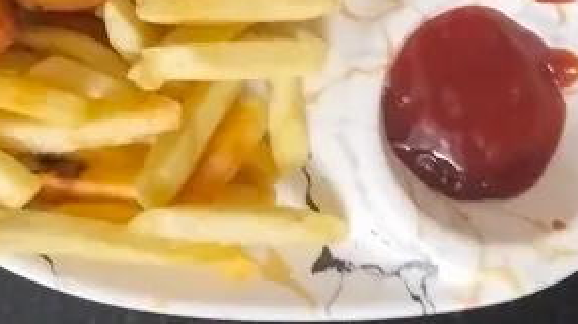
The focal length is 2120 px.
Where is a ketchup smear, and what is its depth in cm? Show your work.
Pixel: (477, 104)
Endpoints: (443, 193), (510, 19)
Apparent span = √((510 - 443)² + (193 - 19)²) = 186 px
Real span ≈ 5.7 cm
Distance = focal length × real span / apparent span = 2120 × 5.7 / 186 = 65.0 cm
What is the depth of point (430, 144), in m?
0.655
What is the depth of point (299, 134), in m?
0.627
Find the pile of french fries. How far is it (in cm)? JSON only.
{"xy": [118, 124], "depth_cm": 61.2}
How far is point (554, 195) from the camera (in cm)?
65.5
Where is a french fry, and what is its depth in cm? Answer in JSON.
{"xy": [86, 241], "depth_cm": 61.2}
